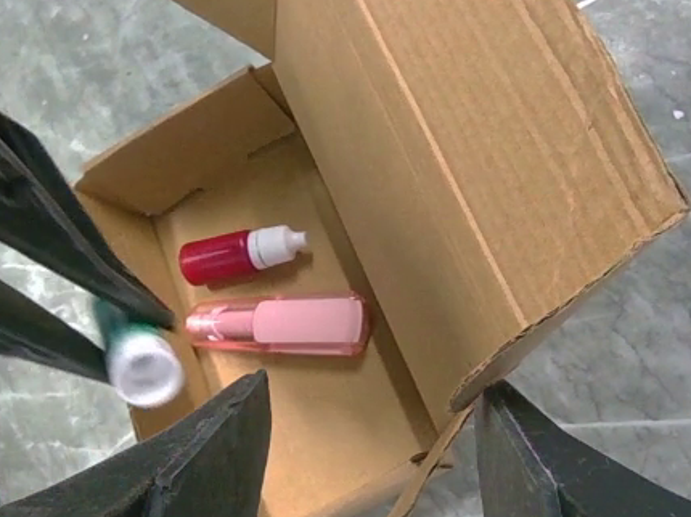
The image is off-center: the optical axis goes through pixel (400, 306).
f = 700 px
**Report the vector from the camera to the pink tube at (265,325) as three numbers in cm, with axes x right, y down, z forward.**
[-5.8, 0.8, 30.1]

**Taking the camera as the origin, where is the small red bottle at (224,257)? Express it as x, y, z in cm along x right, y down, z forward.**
[-7.8, -2.2, 30.9]

